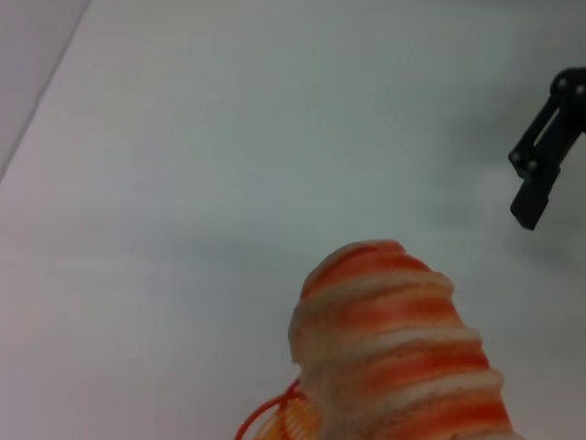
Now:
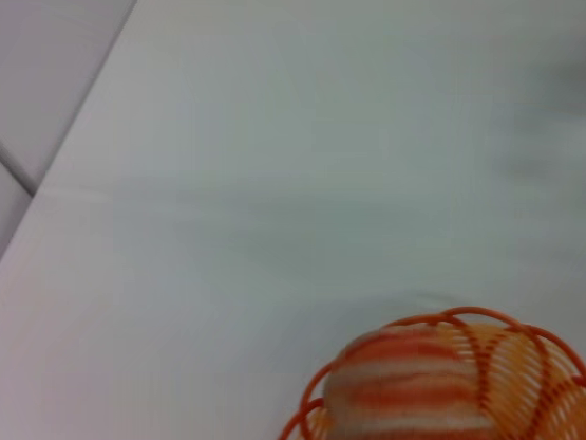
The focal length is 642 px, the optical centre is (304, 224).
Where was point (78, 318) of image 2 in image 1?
[12, 378]
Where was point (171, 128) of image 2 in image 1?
[96, 183]
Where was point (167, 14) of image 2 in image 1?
[87, 69]
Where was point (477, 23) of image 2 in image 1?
[380, 74]
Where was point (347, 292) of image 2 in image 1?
[272, 334]
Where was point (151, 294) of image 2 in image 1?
[83, 349]
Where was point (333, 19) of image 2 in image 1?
[248, 72]
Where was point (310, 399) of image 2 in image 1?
[241, 439]
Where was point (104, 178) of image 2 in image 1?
[31, 236]
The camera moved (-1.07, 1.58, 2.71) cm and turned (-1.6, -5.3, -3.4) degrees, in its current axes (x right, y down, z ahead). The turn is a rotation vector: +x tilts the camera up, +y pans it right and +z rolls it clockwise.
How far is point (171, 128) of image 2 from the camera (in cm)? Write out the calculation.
Same point in image 1: (96, 183)
Lens distortion: small
Without the rotation = (96, 183) rotated by (1.6, 5.3, 3.4) degrees = (163, 156)
Parallax in y = 156 - 128 = 28 px
Pixels from centre = 156 - 224 = -68 px
Depth = (focal length * move down - pixels from centre * move ahead) / parallax = (642 * 1.58 - (-68) * 2.71) / 28 = (1014.36 - (-184.28)) / 28 = 1198.64 / 28 = 42.8 cm
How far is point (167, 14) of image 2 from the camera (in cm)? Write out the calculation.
Same point in image 1: (87, 69)
Lens distortion: small
Without the rotation = (87, 69) rotated by (1.6, 5.3, 3.4) degrees = (160, 43)
Parallax in y = 43 - 14 = 29 px
Pixels from centre = 43 - 224 = -181 px
Depth = (focal length * move down - pixels from centre * move ahead) / parallax = (642 * 1.58 - (-181) * 2.71) / 29 = (1014.36 - (-490.51)) / 29 = 1504.87 / 29 = 51.9 cm
